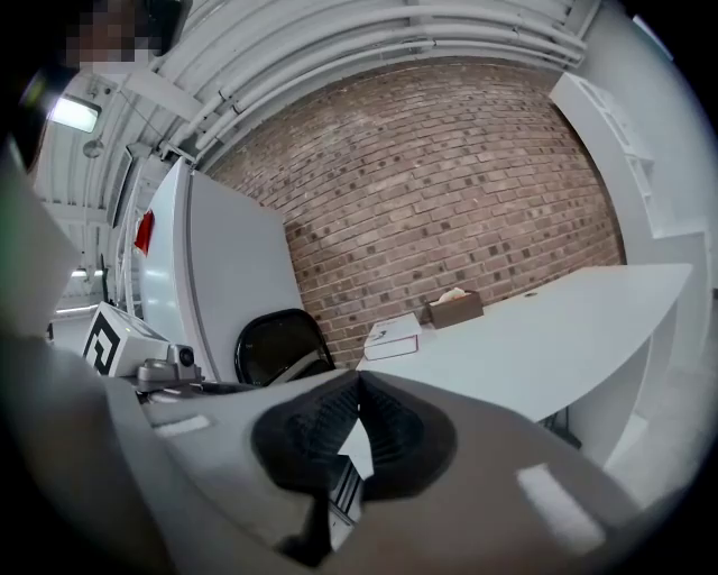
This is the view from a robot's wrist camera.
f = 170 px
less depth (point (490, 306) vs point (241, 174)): Point (490, 306)
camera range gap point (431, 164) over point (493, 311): 13.1 cm
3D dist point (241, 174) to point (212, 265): 109.6 cm
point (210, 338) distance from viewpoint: 33.7 cm
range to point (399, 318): 72.6 cm
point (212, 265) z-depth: 39.6 cm
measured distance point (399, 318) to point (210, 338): 67.5 cm
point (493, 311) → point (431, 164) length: 74.1 cm
